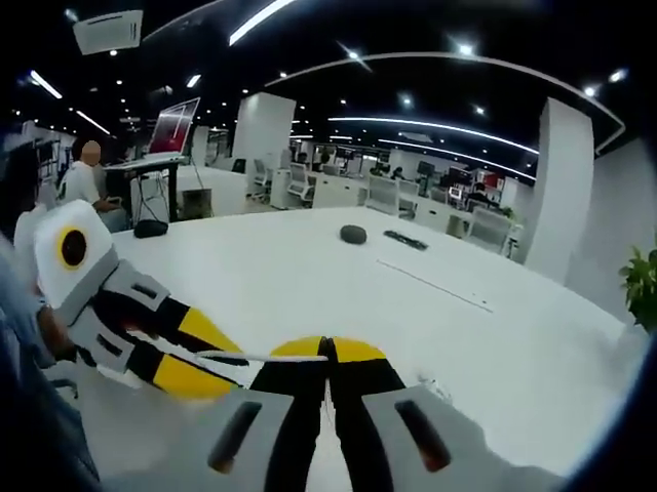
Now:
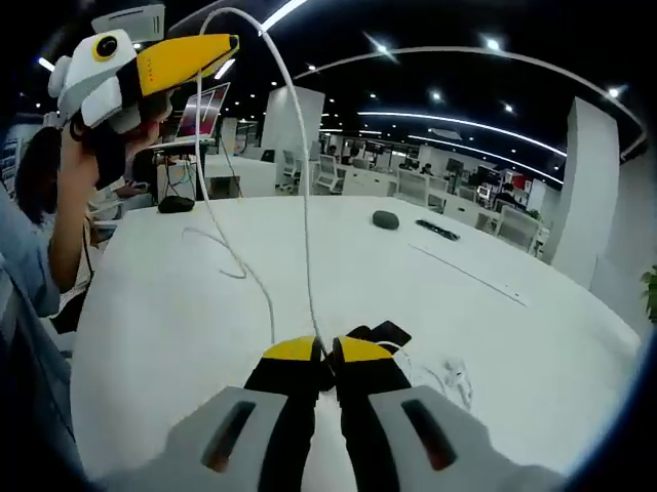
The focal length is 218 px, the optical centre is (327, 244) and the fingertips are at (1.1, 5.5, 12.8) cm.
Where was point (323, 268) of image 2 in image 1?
[292, 291]
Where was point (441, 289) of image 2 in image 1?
[406, 305]
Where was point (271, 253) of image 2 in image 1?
[243, 279]
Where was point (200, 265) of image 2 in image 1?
[181, 293]
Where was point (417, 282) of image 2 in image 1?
[382, 299]
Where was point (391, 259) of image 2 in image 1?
[357, 277]
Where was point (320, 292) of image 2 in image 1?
[290, 318]
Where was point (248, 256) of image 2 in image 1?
[222, 283]
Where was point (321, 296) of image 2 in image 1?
[292, 322]
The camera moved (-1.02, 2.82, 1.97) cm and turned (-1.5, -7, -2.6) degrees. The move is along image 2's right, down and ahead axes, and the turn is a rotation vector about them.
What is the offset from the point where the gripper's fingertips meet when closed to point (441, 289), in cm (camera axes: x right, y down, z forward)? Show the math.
Same point in image 1: (406, 305)
Lens distortion: large, but it mostly cancels out here
Corrected for the turn = (406, 305) rotated by (1.5, 7, 2.6) degrees = (434, 306)
Disparity in y = 306 - 289 = 17 px
Pixels from centre = 306 - 244 = 62 px
Depth = (focal length * move down - pixels from centre * move ahead) / disparity = (218 * 2.82 - 62 * 1.97) / 17 = (614.76 - 122.14) / 17 = 492.62 / 17 = 29.0 cm
Right of the camera ≈ 17.3 cm
Down from the camera ≈ 6.9 cm
Offset = (right, down, depth) - fingertips = (17.3, 6.9, 29.0) - (1.1, 5.5, 12.8) = (16.2, 1.4, 16.2) cm
Between the fingers? no
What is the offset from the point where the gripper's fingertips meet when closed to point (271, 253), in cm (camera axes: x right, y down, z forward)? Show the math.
Same point in image 1: (243, 279)
Lens distortion: too large to triangulate
Depth ≈ 32.5 cm
Right of the camera ≈ -8.5 cm
Down from the camera ≈ 1.5 cm
Offset = (right, down, depth) - fingertips = (-8.5, 1.5, 32.5) - (1.1, 5.5, 12.8) = (-9.6, -4.0, 19.7) cm
Between the fingers? no
